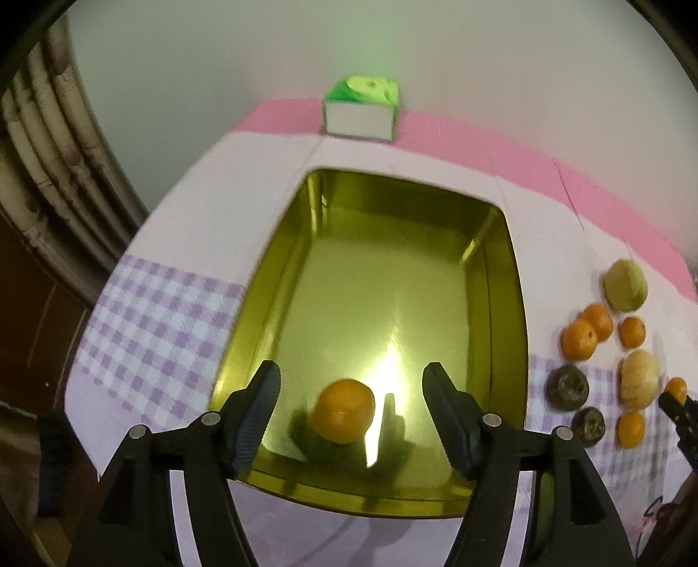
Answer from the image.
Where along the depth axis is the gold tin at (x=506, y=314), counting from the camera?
The gold tin at (x=506, y=314) sits about 175 mm away.
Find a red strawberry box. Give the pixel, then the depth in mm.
I can't see the red strawberry box here.
